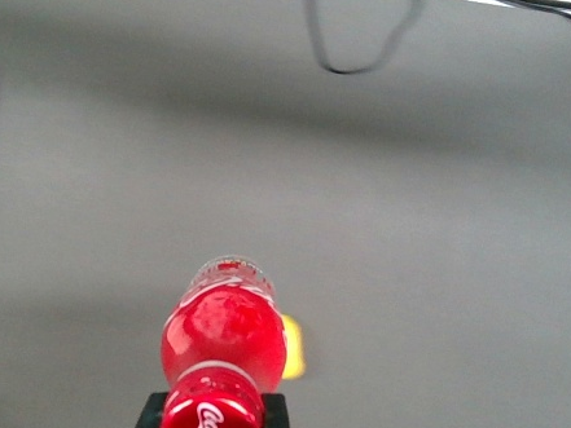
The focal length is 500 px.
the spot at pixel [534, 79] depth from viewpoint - 69 centimeters.
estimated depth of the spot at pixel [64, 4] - 64 centimeters.
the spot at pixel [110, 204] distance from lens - 65 centimeters.
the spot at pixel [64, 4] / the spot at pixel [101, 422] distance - 56 centimeters.
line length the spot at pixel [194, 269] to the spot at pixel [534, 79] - 51 centimeters.
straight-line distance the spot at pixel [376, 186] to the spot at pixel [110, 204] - 35 centimeters.
